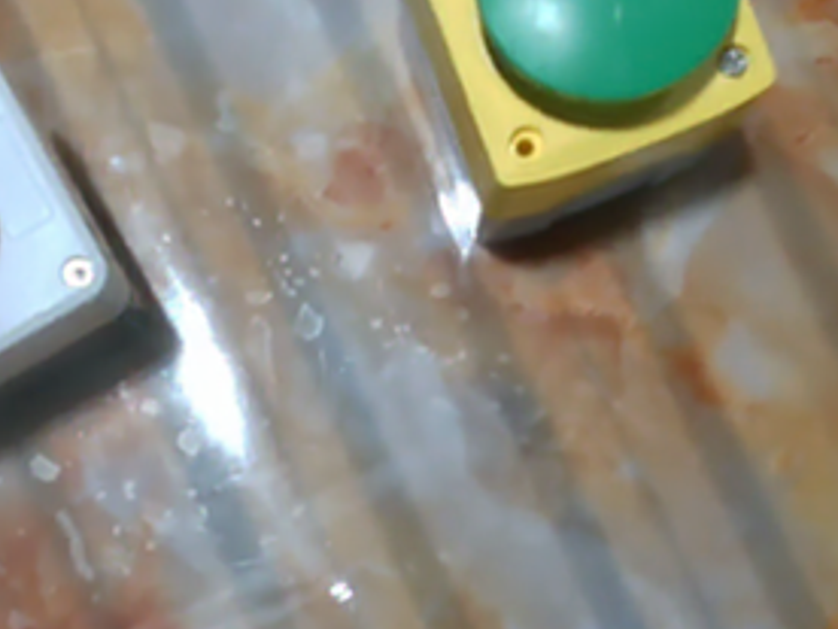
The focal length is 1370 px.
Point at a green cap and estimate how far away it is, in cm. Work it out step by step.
Location: (608, 25)
Opposite edges: (487, 30), (730, 30)
Span in pixels = 730 - 487 = 243 px
Real span ≈ 5.4 cm
Depth = focal length * real span / span in pixels = 1370 * 5.4 / 243 = 30.4 cm
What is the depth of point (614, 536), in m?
0.39
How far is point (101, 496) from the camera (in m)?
0.40
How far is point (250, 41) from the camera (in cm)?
40.3
